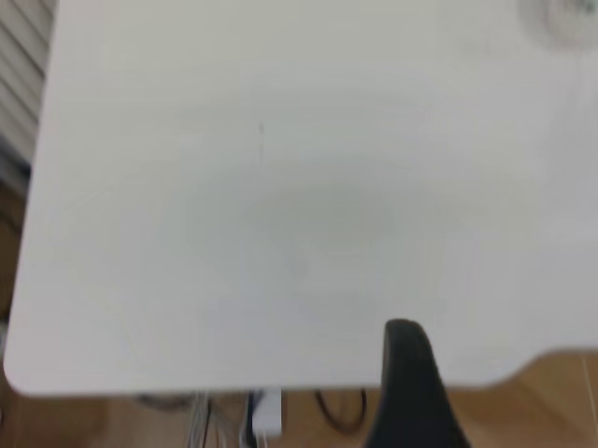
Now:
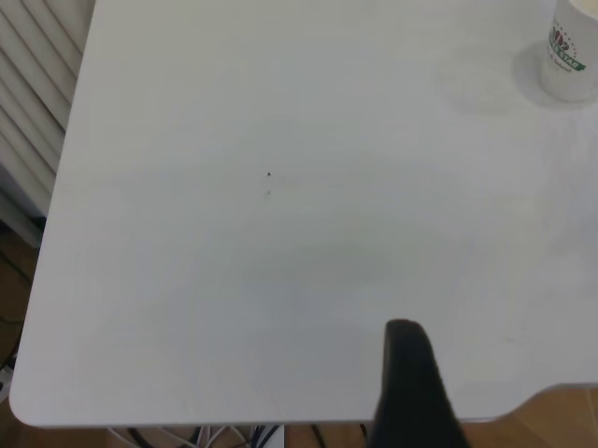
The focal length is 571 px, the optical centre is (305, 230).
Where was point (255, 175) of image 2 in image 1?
[247, 131]
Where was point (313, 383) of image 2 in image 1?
[309, 345]
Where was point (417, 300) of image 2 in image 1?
[413, 261]
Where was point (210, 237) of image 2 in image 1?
[202, 198]
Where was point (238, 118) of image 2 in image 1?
[228, 70]
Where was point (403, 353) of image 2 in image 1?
on the gripper
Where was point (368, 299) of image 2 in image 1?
[364, 260]
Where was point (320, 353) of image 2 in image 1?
[316, 315]
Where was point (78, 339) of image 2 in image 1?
[71, 302]
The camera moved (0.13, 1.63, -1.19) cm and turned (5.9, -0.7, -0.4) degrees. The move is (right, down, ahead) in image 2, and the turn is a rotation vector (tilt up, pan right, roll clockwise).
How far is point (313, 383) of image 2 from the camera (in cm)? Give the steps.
Same point in image 1: (309, 345)
Lens distortion: small
Without the rotation = (309, 345) rotated by (-5.9, 0.7, 0.4) degrees = (315, 408)
Disparity in y = 408 - 383 = 25 px
Pixels from centre = 408 - 230 = 178 px
Depth = (focal length * move down - pixels from centre * move ahead) / disparity = (571 * 1.63 - 178 * (-1.19)) / 25 = (930.73 - (-211.82)) / 25 = 1142.55 / 25 = 45.7 cm
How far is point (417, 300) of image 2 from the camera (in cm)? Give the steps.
Same point in image 1: (413, 261)
Lens distortion: small
Without the rotation = (413, 261) rotated by (-5.9, 0.7, 0.4) degrees = (421, 321)
Disparity in y = 321 - 300 = 21 px
Pixels from centre = 321 - 230 = 91 px
Depth = (focal length * move down - pixels from centre * move ahead) / disparity = (571 * 1.63 - 91 * (-1.19)) / 21 = (930.73 - (-108.29)) / 21 = 1039.02 / 21 = 49.5 cm
